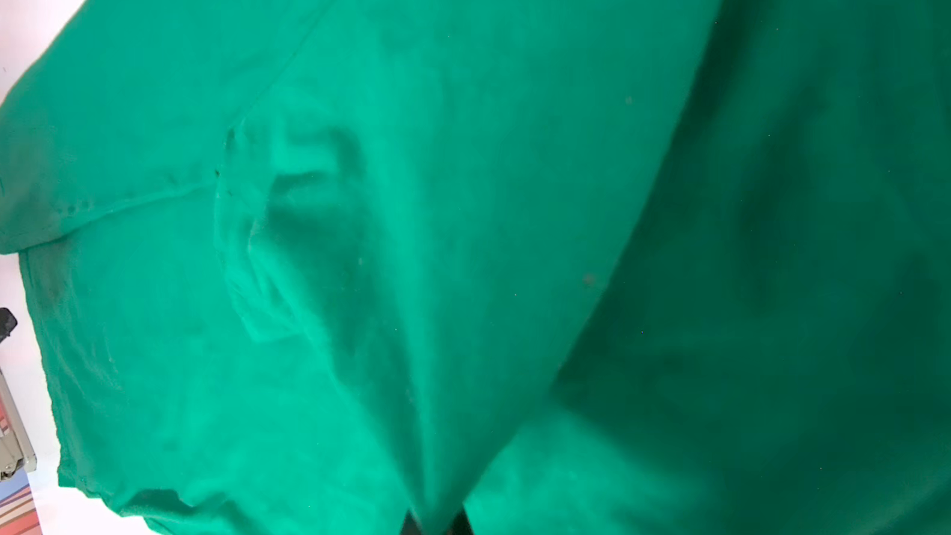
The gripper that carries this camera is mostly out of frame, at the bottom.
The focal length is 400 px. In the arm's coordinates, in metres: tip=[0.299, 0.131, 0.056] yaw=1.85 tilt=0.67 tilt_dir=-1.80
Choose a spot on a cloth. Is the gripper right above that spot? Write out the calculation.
Cloth: pixel (454, 131)
Going straight down, the gripper lands at: (455, 491)
Gap right in the image ≈ -0.006 m
Gap up in the image ≈ 0.086 m
Image right, in the arm's axes = (cos(yaw), sin(yaw)) = (cos(1.85), sin(1.85)) = (-0.276, 0.961)
Image up, in the arm's axes = (-sin(yaw), cos(yaw)) = (-0.961, -0.276)
Move = gap right · image right + gap up · image up = -0.006 · (-0.276, 0.961) + 0.086 · (-0.961, -0.276) = (-0.081, -0.030) m
New position = tip + move = (0.299, 0.131) + (-0.081, -0.030) = (0.218, 0.101) m
Length of the move = √((-0.081)² + (-0.030)²) = 0.086 m
Lined up (within 0.02 m)? 0.086 ≥ 0.02, so no
